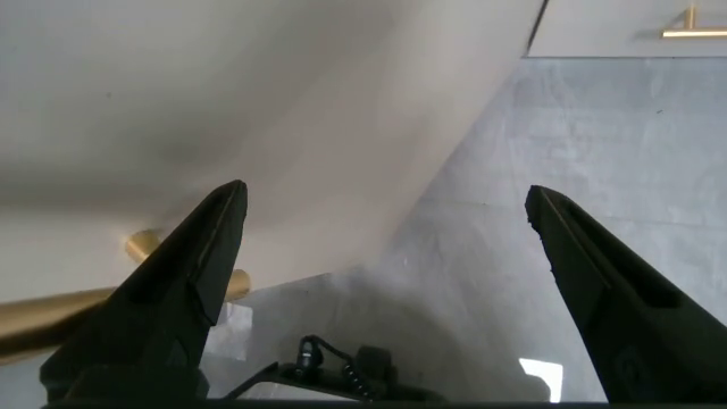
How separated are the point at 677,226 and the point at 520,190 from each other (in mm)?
234

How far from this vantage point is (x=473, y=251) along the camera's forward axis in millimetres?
645

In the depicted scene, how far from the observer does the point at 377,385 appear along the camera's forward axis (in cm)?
44.0

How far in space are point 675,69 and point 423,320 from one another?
58.3cm

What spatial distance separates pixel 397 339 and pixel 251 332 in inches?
11.39

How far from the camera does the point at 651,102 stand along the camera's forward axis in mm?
597

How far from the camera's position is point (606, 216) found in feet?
1.964

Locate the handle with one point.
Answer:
(68,318)

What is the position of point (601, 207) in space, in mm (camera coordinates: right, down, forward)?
(390, 9, 600)

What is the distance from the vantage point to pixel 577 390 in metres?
0.584

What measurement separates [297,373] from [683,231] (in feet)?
2.010

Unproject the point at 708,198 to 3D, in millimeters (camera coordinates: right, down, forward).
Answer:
(530, -5, 562)

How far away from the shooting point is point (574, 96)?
0.629 m

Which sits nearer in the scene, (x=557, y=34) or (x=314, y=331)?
(x=557, y=34)

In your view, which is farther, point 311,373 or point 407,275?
point 407,275

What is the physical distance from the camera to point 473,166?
2.173ft

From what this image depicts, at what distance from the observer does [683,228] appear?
0.567m
